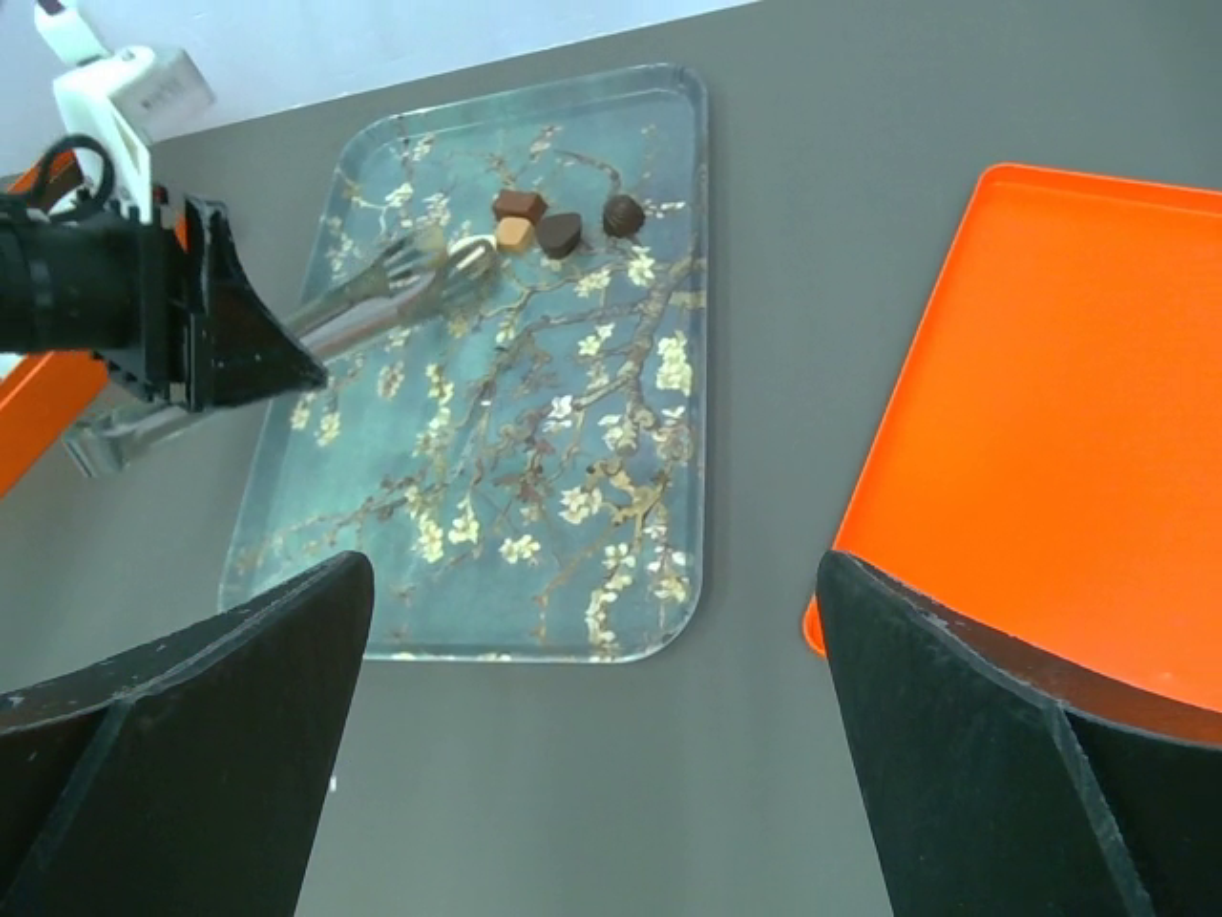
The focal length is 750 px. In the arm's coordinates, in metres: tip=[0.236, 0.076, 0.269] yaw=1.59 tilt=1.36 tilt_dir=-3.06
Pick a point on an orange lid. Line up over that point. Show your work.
Orange lid: pixel (1070, 383)
Spot straight below the gripper: (740, 737)
Offset right in the picture ≈ 0.192 m
Offset up in the picture ≈ 0.171 m
Picture right, in the arm's axes = (cos(yaw), sin(yaw)) = (cos(1.59), sin(1.59)) = (-0.019, 1.000)
Picture up, in the arm's axes = (-sin(yaw), cos(yaw)) = (-1.000, -0.019)
Move = offset right × picture right + offset up × picture up = 0.192 × (-0.019, 1.000) + 0.171 × (-1.000, -0.019) = (-0.175, 0.189) m
Target = tip + move = (0.236, 0.076) + (-0.175, 0.189) = (0.061, 0.265) m
Distance to move = √((-0.175)² + 0.189²) = 0.258 m
Already lined up (within 0.02 m)? 0.258 ≥ 0.02, so no
